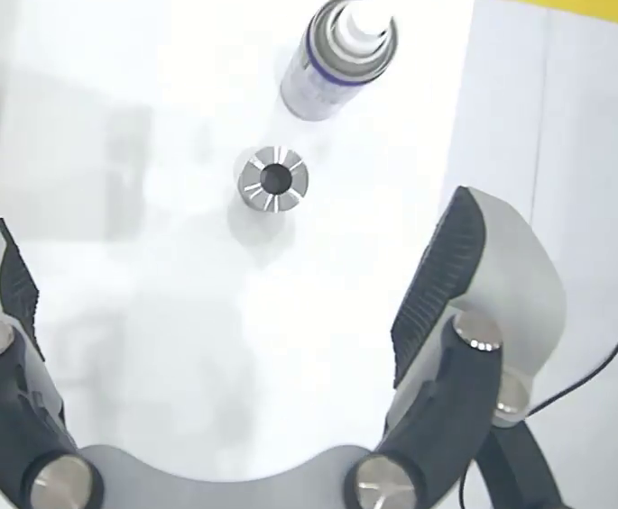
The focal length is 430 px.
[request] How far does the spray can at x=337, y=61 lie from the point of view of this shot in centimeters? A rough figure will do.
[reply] 20 cm.
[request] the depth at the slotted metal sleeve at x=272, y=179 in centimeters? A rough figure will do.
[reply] 25 cm.
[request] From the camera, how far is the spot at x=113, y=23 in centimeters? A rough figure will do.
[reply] 26 cm.
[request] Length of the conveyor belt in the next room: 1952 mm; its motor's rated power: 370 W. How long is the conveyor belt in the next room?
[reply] The conveyor belt in the next room is 1952 mm long.
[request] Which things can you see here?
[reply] A spray can, a slotted metal sleeve, gripper fingers, a cable and a white surface.
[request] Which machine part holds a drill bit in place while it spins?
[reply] The chuck.
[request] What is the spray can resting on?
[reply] The spray can is on the white surface.
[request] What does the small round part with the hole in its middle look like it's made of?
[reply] It looks like it's made of shiny, silvery metal.
